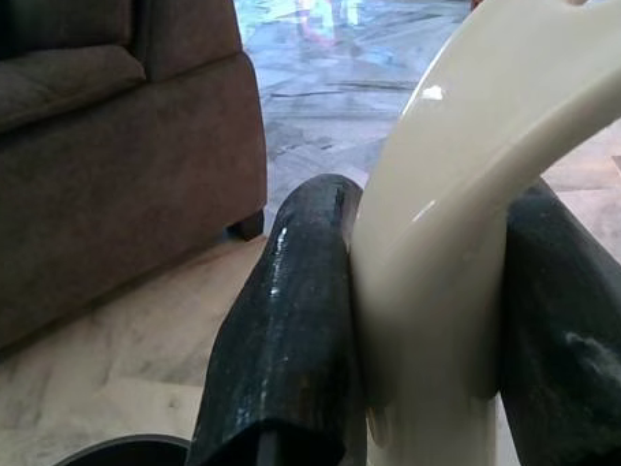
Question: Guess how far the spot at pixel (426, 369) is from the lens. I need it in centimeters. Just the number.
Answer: 6.9

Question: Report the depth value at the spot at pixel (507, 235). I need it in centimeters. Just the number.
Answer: 6.9

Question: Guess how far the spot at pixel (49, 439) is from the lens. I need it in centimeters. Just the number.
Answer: 95.0

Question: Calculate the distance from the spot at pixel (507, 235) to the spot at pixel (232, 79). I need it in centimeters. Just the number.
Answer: 96.8

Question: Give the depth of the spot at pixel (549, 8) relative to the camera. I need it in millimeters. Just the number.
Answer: 60

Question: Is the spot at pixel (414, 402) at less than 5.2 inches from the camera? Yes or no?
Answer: Yes

